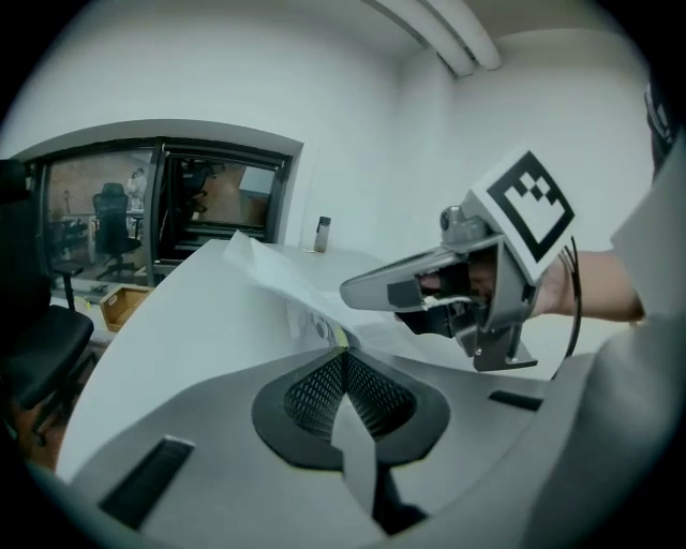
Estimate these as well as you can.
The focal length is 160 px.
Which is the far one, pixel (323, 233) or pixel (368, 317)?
pixel (323, 233)
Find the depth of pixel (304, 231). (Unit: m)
0.962 m
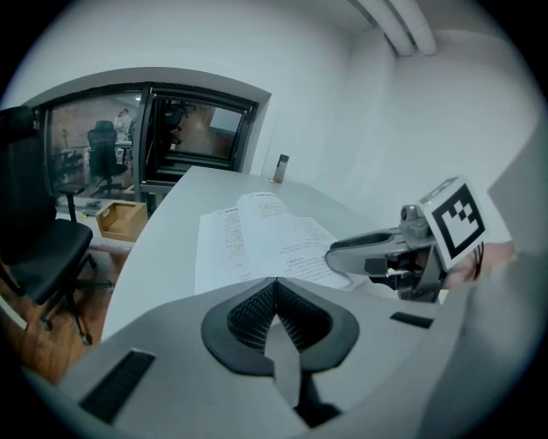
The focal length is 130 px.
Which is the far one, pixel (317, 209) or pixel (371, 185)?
pixel (371, 185)
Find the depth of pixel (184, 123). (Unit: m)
1.171 m
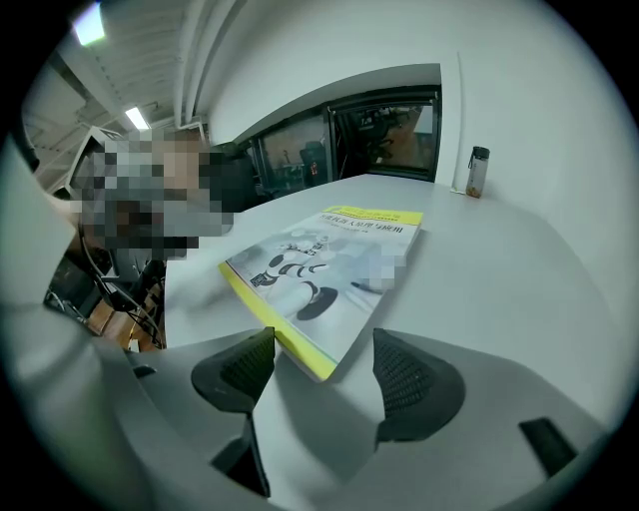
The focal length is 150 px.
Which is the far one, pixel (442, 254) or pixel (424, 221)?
pixel (424, 221)
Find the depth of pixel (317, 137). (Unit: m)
1.345 m
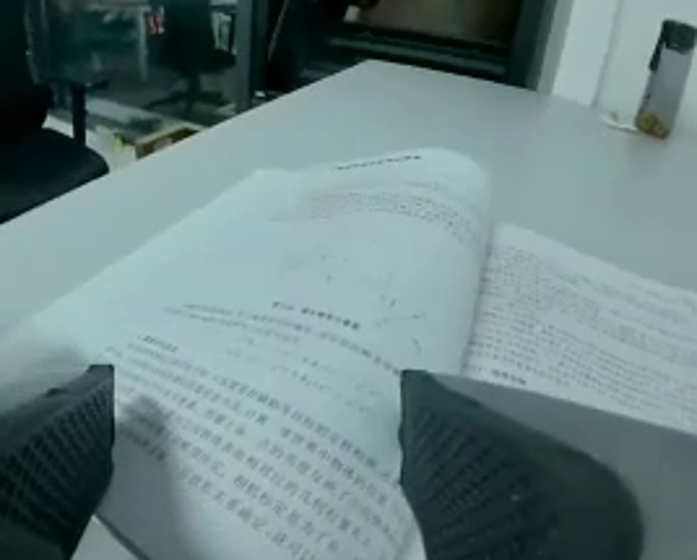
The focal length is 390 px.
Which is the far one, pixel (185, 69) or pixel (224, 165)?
pixel (185, 69)
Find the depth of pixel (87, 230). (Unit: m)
0.217 m
